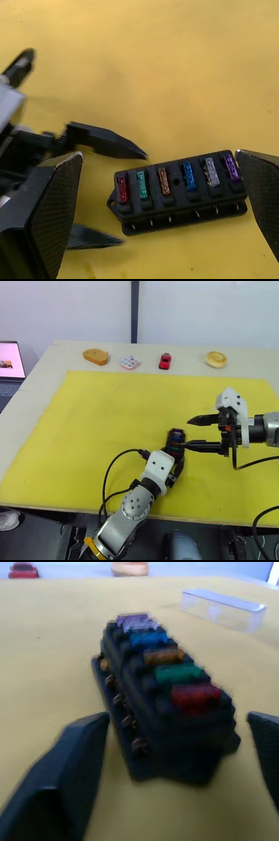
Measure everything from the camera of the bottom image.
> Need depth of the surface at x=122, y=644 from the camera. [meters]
0.13 meters
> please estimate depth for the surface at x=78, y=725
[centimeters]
8 centimeters
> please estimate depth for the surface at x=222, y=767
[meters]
0.10 meters
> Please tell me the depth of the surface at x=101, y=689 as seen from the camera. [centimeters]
14 centimeters
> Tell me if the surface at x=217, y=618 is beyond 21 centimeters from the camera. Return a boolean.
true
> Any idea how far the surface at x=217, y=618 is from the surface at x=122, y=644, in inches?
7 inches
